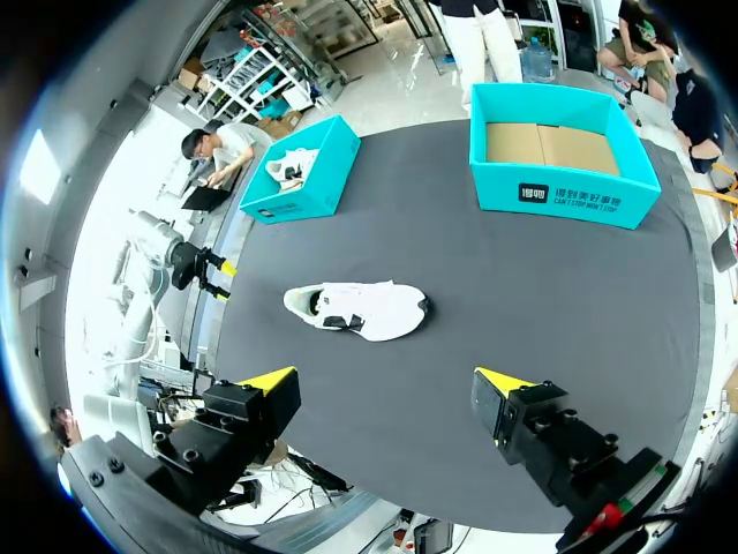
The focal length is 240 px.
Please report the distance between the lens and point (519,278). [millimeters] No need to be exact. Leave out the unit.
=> 397
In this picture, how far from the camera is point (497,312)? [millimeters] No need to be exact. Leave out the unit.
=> 401
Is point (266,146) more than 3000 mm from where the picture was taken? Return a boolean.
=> false
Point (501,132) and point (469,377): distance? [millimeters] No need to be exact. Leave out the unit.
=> 582
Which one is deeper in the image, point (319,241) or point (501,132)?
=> point (319,241)
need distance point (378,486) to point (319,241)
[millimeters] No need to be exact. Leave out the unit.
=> 637
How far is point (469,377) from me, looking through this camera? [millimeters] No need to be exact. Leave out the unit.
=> 390
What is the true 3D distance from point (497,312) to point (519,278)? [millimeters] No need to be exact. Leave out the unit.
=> 75
